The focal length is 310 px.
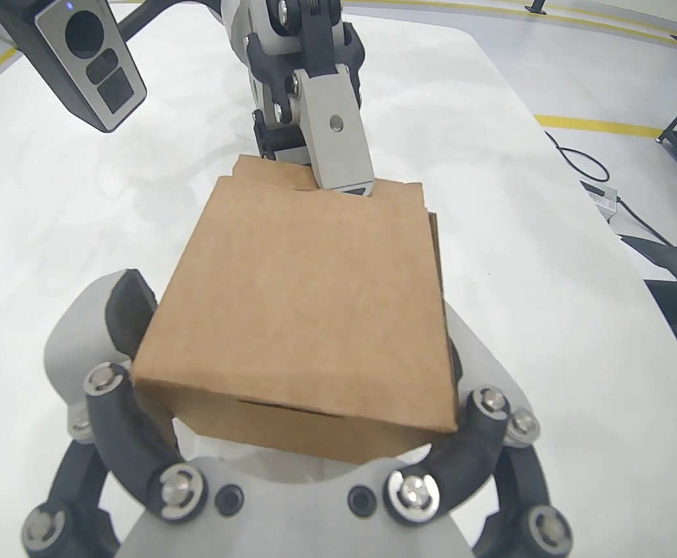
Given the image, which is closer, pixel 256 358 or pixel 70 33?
pixel 256 358

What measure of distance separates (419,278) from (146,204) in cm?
20.0

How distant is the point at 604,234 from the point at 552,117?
1665 millimetres

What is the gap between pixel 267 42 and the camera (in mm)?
117

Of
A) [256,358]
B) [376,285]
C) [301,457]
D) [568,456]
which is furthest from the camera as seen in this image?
[568,456]

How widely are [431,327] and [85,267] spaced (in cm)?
19.8

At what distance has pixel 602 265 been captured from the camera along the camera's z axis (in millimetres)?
235

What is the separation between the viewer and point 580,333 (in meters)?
0.198

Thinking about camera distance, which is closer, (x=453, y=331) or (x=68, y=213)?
(x=453, y=331)

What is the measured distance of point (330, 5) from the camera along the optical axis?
0.114 metres

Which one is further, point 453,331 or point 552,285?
point 552,285

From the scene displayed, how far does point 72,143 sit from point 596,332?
411mm

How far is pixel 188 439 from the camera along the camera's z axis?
131 mm

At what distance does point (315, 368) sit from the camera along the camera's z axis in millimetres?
77

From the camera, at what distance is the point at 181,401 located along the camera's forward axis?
7.7 cm

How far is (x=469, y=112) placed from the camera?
339 millimetres

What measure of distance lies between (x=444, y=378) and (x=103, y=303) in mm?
95

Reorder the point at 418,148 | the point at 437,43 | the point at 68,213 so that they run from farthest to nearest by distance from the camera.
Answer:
the point at 437,43 → the point at 418,148 → the point at 68,213

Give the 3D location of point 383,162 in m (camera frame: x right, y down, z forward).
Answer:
(0.038, -0.099, 0.270)

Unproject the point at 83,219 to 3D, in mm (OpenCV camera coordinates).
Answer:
(-174, -42, 190)

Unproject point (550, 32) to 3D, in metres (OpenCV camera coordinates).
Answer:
(1.516, -1.758, 2.244)

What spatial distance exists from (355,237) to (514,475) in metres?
0.077

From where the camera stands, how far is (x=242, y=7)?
0.132 meters
